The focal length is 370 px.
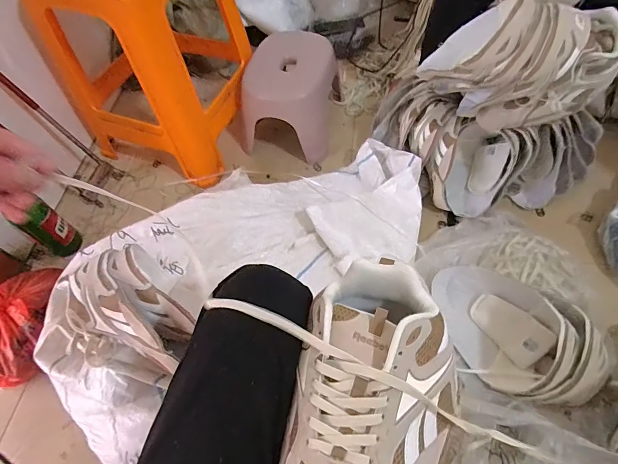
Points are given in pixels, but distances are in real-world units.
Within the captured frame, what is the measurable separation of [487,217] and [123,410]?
2.578ft

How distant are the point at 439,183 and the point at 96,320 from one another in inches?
27.92

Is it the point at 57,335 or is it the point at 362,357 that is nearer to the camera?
the point at 362,357

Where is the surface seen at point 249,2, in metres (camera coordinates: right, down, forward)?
(-0.176, -0.682, 1.097)

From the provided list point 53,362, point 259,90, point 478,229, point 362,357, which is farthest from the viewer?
point 259,90

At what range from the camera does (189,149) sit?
0.87 m

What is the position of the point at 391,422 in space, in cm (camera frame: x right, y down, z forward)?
(6.5, 15.1, 29.3)

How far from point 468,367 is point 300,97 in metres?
0.70

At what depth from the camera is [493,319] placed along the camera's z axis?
0.68 meters

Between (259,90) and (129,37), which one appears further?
(259,90)

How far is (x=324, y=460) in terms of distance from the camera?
282 millimetres

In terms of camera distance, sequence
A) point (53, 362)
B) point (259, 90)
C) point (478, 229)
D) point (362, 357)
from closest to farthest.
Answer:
point (362, 357), point (53, 362), point (478, 229), point (259, 90)

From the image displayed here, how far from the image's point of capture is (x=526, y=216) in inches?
32.68

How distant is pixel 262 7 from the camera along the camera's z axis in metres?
1.12

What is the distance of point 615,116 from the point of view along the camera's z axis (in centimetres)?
93.3

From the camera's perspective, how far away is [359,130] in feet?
3.36

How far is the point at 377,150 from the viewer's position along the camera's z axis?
2.873 feet

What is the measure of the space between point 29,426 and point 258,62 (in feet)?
2.90

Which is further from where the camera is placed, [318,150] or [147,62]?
[318,150]

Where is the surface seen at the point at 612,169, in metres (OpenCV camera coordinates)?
(0.726, -0.150, 0.883)

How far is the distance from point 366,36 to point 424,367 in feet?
3.59

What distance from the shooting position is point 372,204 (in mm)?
829

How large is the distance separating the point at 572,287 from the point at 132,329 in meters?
0.77
